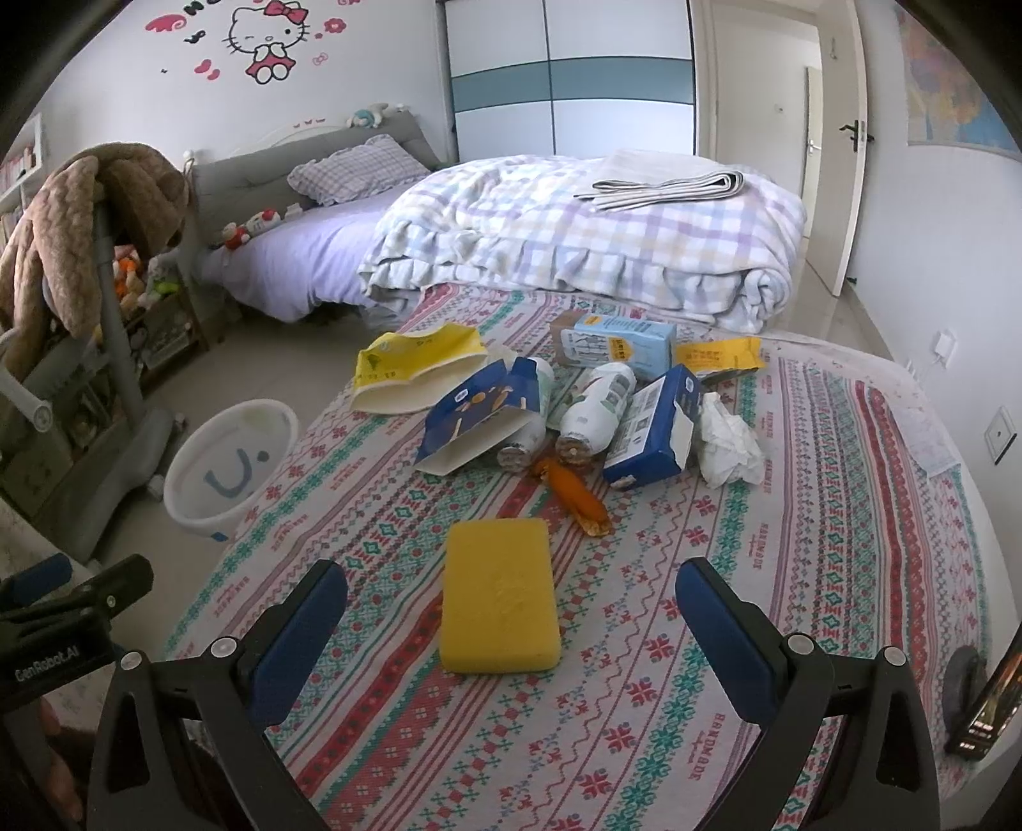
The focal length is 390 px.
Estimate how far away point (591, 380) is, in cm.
30.6
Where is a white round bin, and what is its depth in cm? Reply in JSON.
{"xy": [218, 472], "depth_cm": 40.4}
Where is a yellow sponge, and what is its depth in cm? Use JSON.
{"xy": [498, 624], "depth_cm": 18.0}
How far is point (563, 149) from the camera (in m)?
1.93
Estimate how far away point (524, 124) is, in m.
1.92
